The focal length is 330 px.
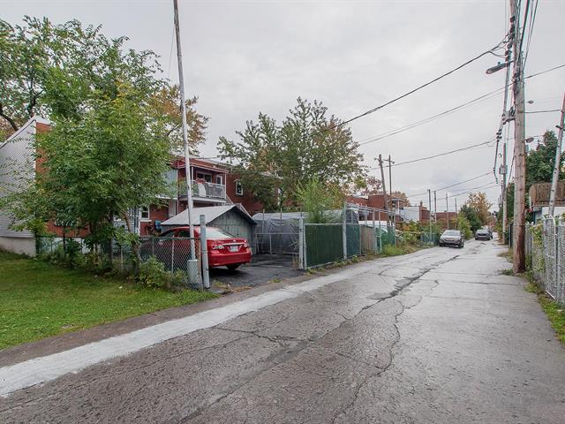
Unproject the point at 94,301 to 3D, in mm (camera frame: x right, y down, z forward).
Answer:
(-4061, 1940, 7145)

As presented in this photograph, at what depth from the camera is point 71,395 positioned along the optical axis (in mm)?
3242

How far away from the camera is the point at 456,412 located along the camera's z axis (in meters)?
2.85

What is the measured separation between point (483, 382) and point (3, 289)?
10.5m

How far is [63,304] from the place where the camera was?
6883 millimetres

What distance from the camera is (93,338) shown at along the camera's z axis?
194 inches

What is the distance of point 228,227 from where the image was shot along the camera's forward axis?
53.2 feet

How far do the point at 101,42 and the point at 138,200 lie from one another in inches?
602

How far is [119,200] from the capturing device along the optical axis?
8422 millimetres

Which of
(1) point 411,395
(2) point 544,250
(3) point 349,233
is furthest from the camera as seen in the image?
(3) point 349,233

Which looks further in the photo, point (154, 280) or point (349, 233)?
point (349, 233)

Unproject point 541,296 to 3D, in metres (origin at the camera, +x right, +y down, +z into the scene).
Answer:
(5.92, 1.93, 7.55)

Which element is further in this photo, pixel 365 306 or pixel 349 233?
pixel 349 233

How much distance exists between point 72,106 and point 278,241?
11.5 m

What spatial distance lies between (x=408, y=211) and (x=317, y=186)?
5124 centimetres

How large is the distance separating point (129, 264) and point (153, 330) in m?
4.55

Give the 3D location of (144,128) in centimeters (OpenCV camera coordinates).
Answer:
(-360, -218, 861)

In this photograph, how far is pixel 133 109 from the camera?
8586mm

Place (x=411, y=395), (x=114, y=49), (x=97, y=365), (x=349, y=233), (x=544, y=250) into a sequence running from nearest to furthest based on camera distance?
1. (x=411, y=395)
2. (x=97, y=365)
3. (x=544, y=250)
4. (x=349, y=233)
5. (x=114, y=49)

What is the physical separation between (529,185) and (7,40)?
3656 centimetres

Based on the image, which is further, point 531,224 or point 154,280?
point 531,224

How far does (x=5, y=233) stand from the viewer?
1684 centimetres

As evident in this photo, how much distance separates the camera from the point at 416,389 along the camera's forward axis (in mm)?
3268
